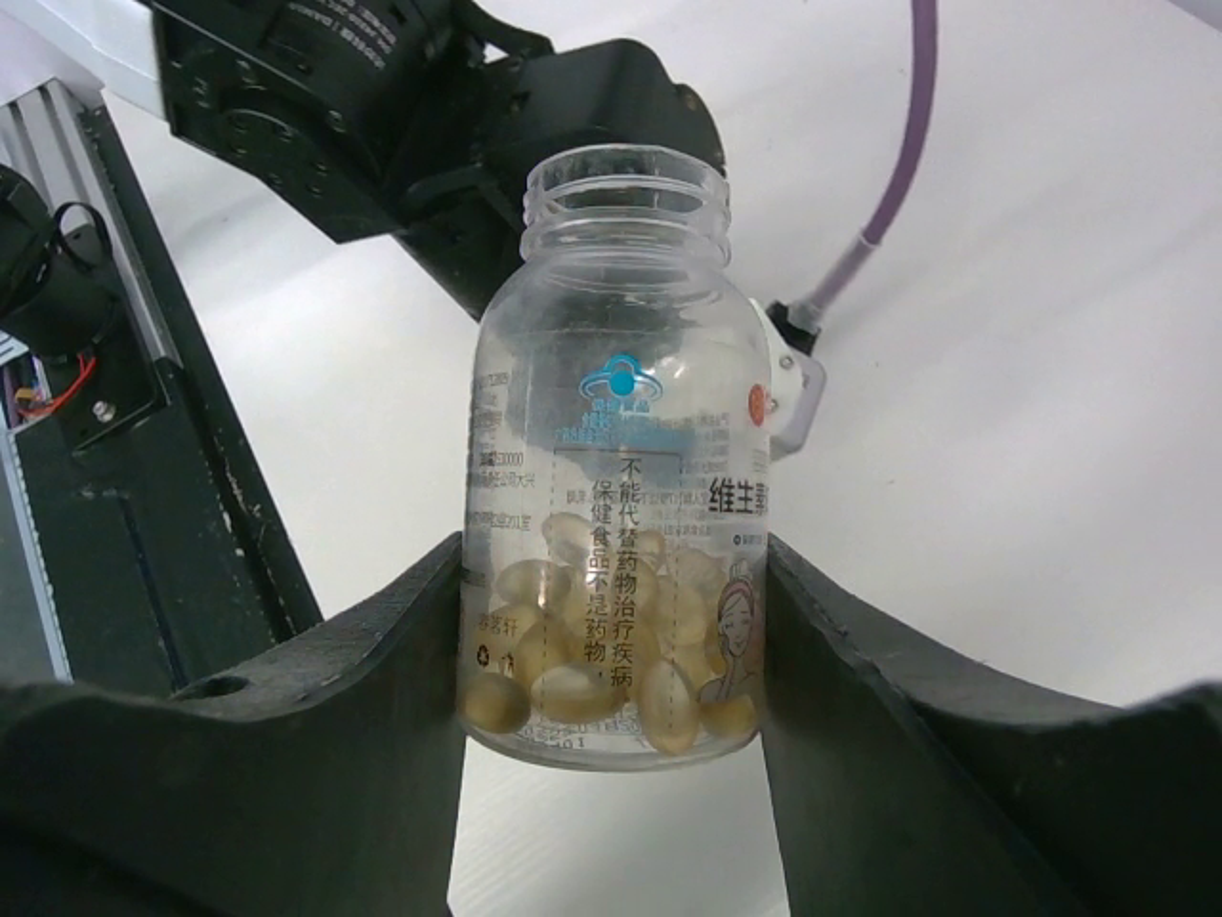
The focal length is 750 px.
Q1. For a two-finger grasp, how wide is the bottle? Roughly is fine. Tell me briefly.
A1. Somewhere near 5 cm.

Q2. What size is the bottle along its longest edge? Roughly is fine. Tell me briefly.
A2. Roughly 9 cm at its longest.

